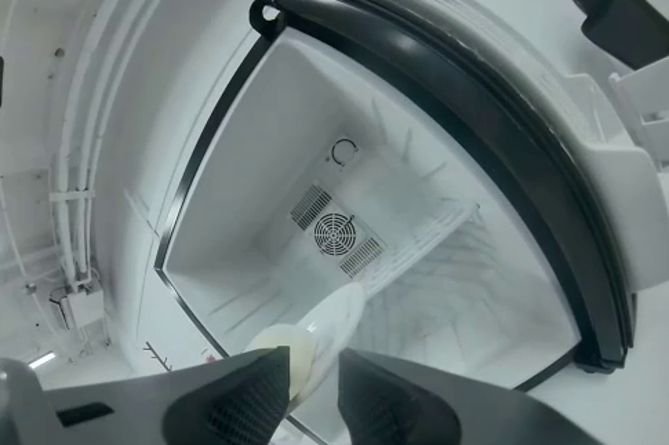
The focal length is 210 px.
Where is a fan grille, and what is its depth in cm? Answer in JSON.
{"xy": [335, 230], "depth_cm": 39.1}
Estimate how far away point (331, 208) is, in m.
0.387
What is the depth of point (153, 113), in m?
1.122
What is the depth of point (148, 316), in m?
1.855
